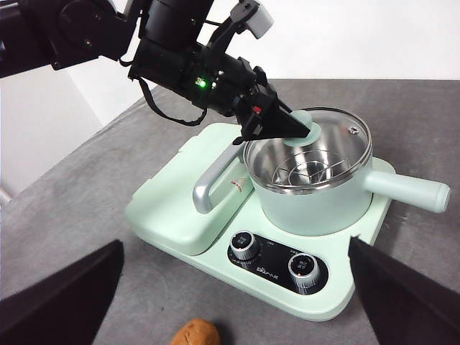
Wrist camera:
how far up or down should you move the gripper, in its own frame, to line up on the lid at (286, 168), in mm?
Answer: Down: 79 millimetres.
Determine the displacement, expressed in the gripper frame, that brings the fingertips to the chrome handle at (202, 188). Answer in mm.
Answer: Left: 46 millimetres, down: 108 millimetres, forward: 295 millimetres.
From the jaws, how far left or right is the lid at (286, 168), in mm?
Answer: Right: 67 millimetres.
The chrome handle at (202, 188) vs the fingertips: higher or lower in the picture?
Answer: Higher.
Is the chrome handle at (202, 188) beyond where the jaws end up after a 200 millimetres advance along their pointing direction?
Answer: Yes.
